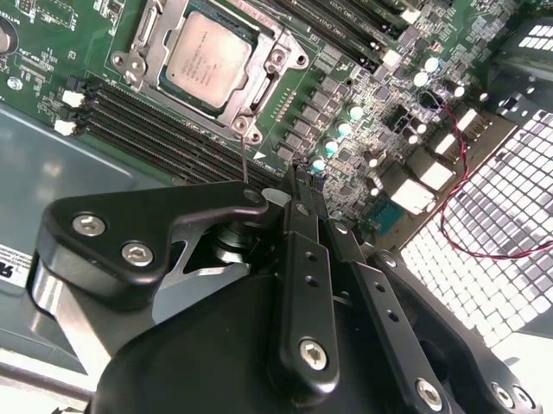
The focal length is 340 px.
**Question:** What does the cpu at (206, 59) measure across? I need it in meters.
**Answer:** About 0.040 m.

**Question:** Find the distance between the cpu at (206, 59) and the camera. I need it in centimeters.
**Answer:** About 19.6 cm.

